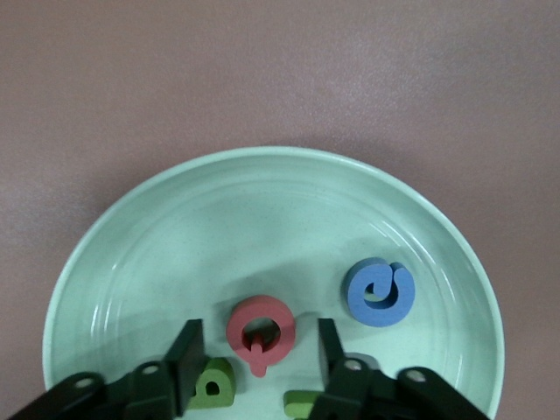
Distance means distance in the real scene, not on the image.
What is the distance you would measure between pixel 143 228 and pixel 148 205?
0.01m

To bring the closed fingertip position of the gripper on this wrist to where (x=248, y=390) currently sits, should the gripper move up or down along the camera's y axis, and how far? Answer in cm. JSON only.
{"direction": "down", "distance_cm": 3.2}

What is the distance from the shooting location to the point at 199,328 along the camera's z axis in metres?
0.15

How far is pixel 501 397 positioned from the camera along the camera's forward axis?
17.5 centimetres

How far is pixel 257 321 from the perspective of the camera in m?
0.17

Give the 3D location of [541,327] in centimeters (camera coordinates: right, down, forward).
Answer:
(12.9, 5.8, 16.7)

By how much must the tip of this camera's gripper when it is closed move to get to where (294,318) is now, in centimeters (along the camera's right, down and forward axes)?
(1.7, -0.8, 0.1)

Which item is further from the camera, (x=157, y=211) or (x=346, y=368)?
(x=157, y=211)

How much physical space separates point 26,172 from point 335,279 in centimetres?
15.2

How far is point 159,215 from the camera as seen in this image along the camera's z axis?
0.488ft

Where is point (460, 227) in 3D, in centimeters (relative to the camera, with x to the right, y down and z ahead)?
(8.4, 0.8, 15.9)

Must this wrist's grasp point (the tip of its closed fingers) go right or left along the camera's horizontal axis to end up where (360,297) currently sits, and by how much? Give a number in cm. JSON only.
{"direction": "right", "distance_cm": 4.7}

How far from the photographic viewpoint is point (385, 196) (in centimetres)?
13.8

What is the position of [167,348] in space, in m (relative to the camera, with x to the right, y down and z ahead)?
(-0.057, 0.068, 0.167)

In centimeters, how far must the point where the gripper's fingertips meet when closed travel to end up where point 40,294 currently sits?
11.0

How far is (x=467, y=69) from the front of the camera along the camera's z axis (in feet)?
0.48

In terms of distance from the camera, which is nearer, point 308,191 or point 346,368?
point 346,368

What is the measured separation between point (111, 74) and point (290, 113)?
0.08m

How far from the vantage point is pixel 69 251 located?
162 millimetres

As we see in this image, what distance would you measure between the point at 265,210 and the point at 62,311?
96 millimetres

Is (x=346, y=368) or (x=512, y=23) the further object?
(x=512, y=23)

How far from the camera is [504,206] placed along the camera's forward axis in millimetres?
156

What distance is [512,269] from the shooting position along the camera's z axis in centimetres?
16.2

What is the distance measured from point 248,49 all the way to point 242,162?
51 millimetres

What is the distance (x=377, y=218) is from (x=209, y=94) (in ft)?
0.30
